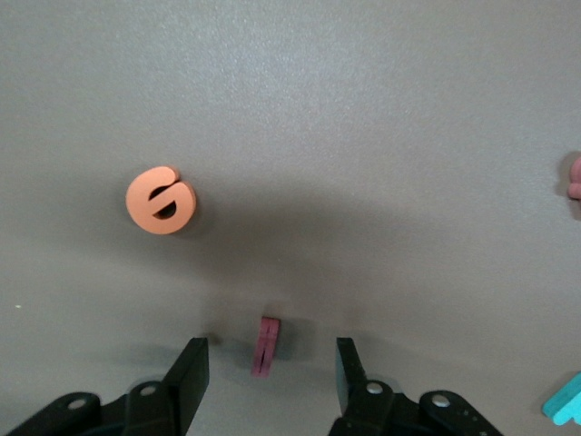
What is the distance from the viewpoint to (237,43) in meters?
0.134

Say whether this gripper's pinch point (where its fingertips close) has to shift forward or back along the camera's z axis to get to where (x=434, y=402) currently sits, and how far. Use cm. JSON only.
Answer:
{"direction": "back", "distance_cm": 6.0}

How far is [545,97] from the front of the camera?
0.149 m

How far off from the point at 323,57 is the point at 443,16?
0.166 feet

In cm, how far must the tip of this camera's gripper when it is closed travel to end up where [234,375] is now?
2.0

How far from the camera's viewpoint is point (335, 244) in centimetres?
15.4

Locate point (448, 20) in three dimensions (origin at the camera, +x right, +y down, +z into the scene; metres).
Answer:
(0.062, -0.080, 0.139)

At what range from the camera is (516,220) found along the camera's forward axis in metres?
0.159

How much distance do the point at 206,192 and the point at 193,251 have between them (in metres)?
0.026

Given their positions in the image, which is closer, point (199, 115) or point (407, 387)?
point (199, 115)

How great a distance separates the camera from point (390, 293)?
0.162 metres

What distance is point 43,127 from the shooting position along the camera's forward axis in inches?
5.28

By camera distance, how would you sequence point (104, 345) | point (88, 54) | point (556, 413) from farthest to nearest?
point (556, 413)
point (104, 345)
point (88, 54)

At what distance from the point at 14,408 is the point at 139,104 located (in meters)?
0.147

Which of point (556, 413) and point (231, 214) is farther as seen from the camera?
point (556, 413)

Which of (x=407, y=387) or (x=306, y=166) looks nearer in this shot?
(x=306, y=166)

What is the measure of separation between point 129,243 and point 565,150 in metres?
0.194

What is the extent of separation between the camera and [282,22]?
5.26 inches

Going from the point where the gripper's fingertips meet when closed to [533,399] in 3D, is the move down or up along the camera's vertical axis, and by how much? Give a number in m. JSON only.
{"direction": "down", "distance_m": 0.030}

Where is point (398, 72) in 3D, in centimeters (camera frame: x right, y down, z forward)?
(4.3, -6.0, 14.1)

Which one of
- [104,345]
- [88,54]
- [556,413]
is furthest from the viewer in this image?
[556,413]

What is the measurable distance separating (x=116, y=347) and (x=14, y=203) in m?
0.073

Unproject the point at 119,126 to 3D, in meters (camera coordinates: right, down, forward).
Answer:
(-0.068, -0.037, 0.136)

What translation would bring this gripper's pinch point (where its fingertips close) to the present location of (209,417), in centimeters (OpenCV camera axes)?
(-3.0, 3.1, 0.3)

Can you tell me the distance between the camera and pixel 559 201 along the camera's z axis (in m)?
0.159

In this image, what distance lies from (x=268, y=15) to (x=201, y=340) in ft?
0.445

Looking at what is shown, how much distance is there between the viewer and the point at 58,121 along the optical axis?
0.134 m
